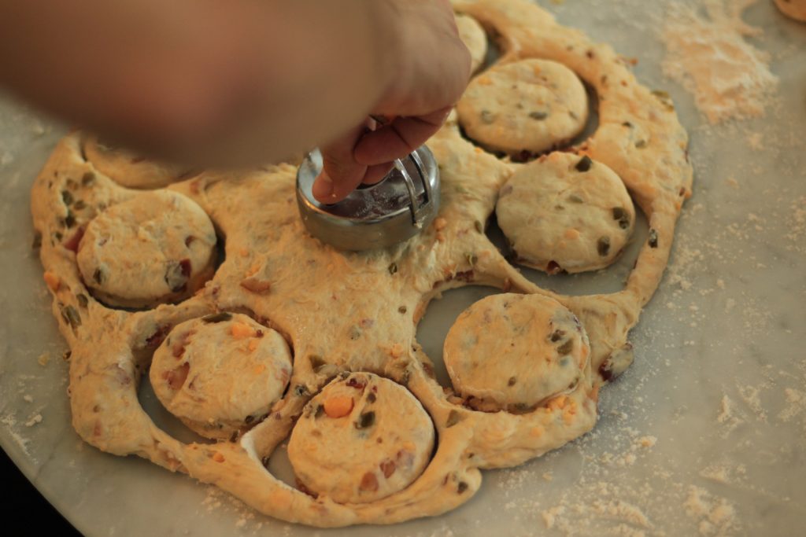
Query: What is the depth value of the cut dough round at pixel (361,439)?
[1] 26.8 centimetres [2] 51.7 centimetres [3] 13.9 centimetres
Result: 2
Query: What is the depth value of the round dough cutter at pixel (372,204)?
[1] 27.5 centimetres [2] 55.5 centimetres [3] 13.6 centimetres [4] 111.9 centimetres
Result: 2
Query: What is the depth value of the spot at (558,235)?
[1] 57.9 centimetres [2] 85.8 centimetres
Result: 1
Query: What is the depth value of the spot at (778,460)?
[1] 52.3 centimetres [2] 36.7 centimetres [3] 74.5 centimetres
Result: 1
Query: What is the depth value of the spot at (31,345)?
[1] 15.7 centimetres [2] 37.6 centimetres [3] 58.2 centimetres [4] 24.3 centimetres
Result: 3
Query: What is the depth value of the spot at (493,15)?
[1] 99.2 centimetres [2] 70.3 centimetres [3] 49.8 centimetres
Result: 2
